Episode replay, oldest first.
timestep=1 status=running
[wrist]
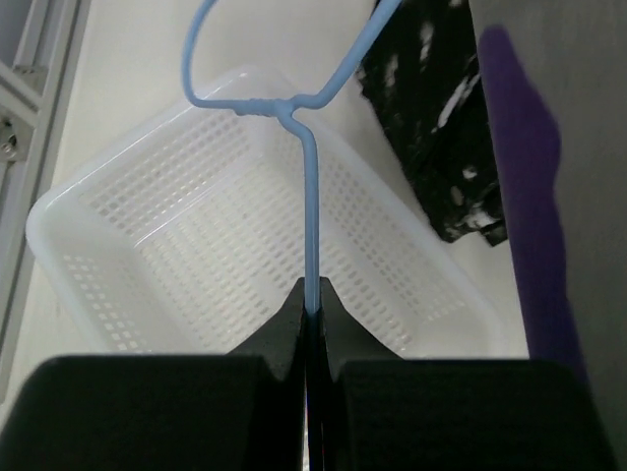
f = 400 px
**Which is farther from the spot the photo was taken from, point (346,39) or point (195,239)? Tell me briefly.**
Point (346,39) is further away.

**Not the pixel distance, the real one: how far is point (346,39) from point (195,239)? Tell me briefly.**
Roughly 12.5 in.

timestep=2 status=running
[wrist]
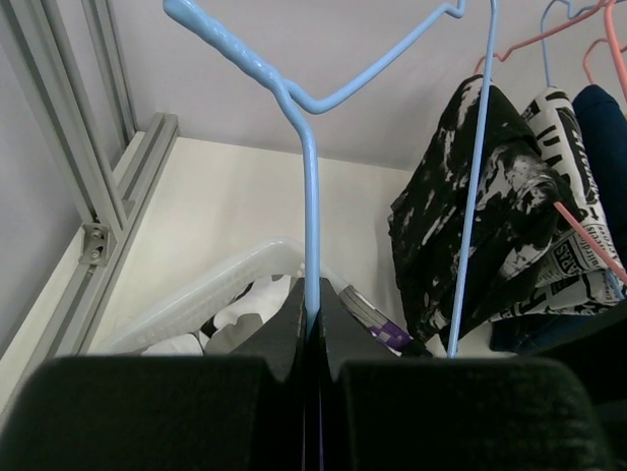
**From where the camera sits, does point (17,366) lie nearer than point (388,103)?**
yes

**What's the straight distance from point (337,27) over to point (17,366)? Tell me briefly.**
roughly 24.5 in

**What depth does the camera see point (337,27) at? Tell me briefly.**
About 24.0 in from the camera.

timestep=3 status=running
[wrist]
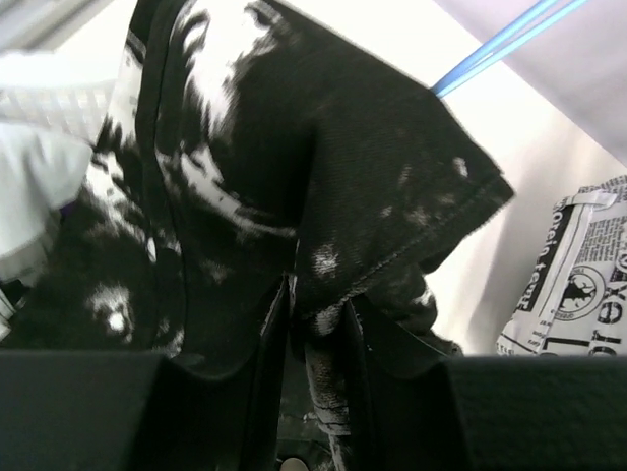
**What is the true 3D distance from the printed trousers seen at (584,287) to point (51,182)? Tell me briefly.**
Roughly 14.6 in.

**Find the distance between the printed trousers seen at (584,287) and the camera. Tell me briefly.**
The depth is 11.9 in.

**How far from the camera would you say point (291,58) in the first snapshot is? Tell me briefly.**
Somewhere near 19.8 in.

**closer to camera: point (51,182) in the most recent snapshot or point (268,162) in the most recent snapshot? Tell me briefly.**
Looks like point (268,162) in the most recent snapshot.

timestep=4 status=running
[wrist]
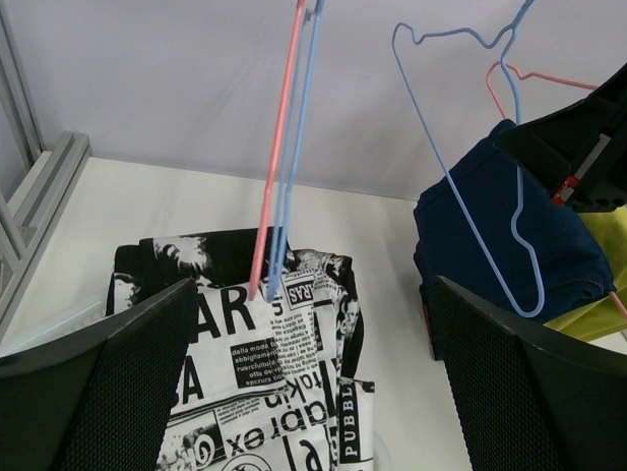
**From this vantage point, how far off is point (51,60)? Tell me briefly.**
About 23.9 in.

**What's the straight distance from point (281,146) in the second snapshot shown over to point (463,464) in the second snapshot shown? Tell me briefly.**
They're about 30.8 in apart.

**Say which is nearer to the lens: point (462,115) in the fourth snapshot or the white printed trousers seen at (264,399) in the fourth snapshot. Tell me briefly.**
The white printed trousers seen at (264,399) in the fourth snapshot is nearer.

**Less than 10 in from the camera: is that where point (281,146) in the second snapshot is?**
no

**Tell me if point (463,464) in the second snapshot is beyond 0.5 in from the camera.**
yes

